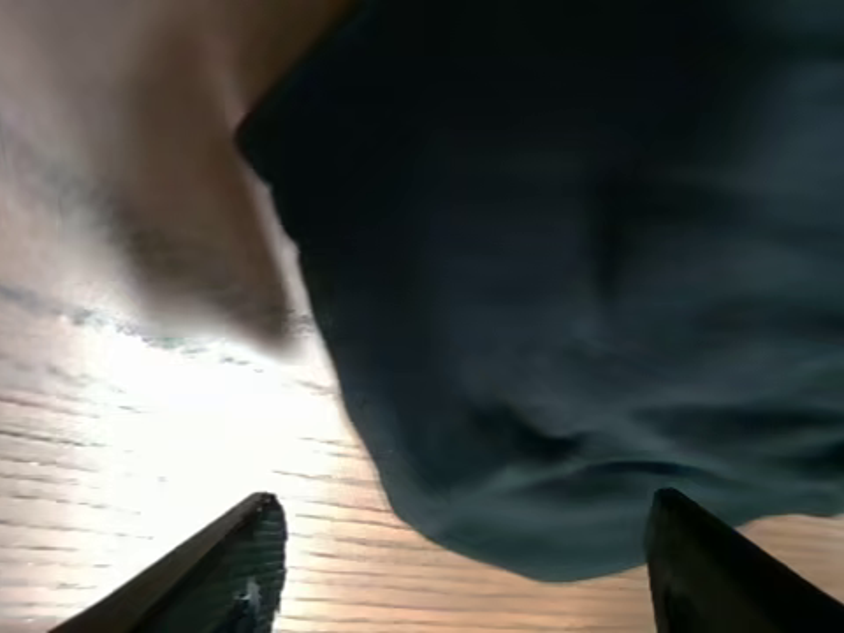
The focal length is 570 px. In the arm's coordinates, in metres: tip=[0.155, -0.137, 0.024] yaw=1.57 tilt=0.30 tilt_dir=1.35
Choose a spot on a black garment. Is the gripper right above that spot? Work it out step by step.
Black garment: pixel (647, 208)
Where the gripper would land: (406, 403)
Gap right in the image ≈ 0.051 m
Gap up in the image ≈ 0.039 m
Image right, in the arm's axes = (cos(yaw), sin(yaw)) = (cos(1.57), sin(1.57)) = (0.001, 1.000)
Image up, in the arm's axes = (-sin(yaw), cos(yaw)) = (-1.000, 0.001)
Move = gap right × image right + gap up × image up = 0.051 × (0.001, 1.000) + 0.039 × (-1.000, 0.001) = (-0.039, 0.051) m
New position = tip + move = (0.155, -0.137) + (-0.039, 0.051) = (0.116, -0.086) m
Length of the move = √((-0.039)² + 0.051²) = 0.064 m
Lined up (within 0.02 m)? 0.064 ≥ 0.02, so no
